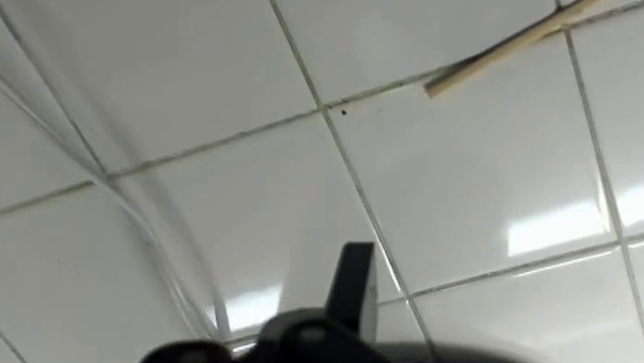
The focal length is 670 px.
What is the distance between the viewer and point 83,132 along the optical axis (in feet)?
1.09

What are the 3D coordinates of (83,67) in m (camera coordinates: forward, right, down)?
(0.316, -0.102, -0.050)

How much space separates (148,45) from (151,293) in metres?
0.14

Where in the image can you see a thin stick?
(574, 12)

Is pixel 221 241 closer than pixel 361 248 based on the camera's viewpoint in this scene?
No

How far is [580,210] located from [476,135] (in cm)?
6.3

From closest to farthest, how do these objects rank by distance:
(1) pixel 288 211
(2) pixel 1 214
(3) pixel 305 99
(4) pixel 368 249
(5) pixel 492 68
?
(4) pixel 368 249, (5) pixel 492 68, (3) pixel 305 99, (1) pixel 288 211, (2) pixel 1 214

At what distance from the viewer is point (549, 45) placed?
270 millimetres

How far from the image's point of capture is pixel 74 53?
12.37 inches

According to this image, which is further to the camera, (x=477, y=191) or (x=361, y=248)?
(x=477, y=191)

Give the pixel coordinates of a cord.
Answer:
(129,202)

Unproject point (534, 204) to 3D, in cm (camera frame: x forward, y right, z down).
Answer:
(30.7, 10.0, 1.1)

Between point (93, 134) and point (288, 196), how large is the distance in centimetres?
9.3

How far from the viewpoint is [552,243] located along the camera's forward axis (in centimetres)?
31.5

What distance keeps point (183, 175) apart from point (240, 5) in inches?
3.51

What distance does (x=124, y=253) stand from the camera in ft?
1.19

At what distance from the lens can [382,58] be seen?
0.29m

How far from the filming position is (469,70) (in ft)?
0.92

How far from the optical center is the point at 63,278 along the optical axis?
0.38m
